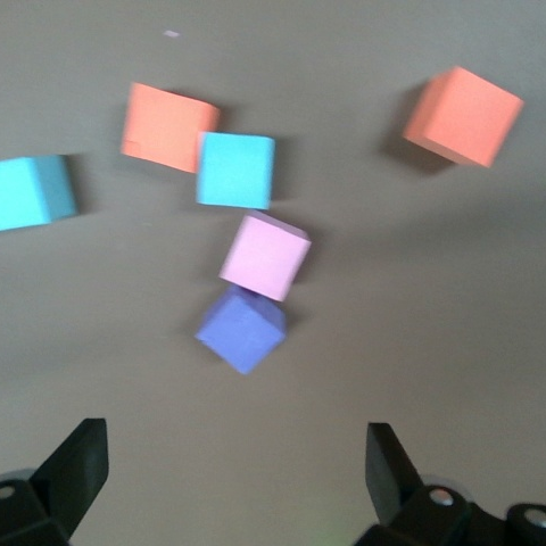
Question: Would the orange block near (166, 124) make it through a 0.03 metres-wide passage? Return a boolean.
Answer: false

Question: What's the depth to the orange block near (166, 124)?
Answer: The orange block near (166, 124) sits about 0.374 metres away.

Question: At what distance from the camera does the cube near (19, 192) appear?
Answer: 0.388 metres or so.

Question: How far is the orange block near (166, 124) away from the purple block near (242, 327)?
Answer: My estimate is 0.196 metres.

